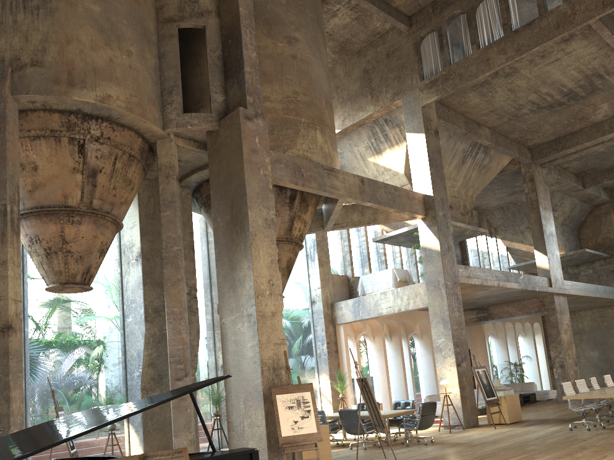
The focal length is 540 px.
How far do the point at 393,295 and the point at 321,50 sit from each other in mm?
6917

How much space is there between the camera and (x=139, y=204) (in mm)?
12060

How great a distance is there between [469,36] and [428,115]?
7.13 ft

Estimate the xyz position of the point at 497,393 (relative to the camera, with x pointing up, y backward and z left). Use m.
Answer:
(-13.70, -44.46, -16.07)

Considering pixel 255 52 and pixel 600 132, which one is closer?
pixel 255 52

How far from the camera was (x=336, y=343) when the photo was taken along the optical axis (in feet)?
57.2

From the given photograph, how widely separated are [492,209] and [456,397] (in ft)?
47.7

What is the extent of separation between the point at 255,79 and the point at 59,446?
35697 mm

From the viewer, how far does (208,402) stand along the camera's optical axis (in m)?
44.4

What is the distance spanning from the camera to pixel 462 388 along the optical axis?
44.7 feet

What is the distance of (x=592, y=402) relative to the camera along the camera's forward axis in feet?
39.9

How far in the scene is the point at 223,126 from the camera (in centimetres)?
1030

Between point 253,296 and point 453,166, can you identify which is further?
point 453,166

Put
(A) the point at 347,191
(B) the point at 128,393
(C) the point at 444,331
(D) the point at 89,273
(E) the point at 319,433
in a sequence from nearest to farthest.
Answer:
1. (E) the point at 319,433
2. (D) the point at 89,273
3. (B) the point at 128,393
4. (A) the point at 347,191
5. (C) the point at 444,331

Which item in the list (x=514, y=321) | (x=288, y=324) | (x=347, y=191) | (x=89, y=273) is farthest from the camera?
(x=288, y=324)

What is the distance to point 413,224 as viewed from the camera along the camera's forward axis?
1844 cm

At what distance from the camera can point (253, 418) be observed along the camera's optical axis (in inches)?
342

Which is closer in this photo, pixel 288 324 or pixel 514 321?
pixel 514 321

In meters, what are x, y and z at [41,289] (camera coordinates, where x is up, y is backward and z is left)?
(-2.76, -24.81, 12.20)

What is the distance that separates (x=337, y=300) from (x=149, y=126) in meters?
9.92

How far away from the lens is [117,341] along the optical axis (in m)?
44.0

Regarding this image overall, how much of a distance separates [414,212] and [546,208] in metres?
8.58

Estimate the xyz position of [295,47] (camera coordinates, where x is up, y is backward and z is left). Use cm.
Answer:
(414, -1310, 26)
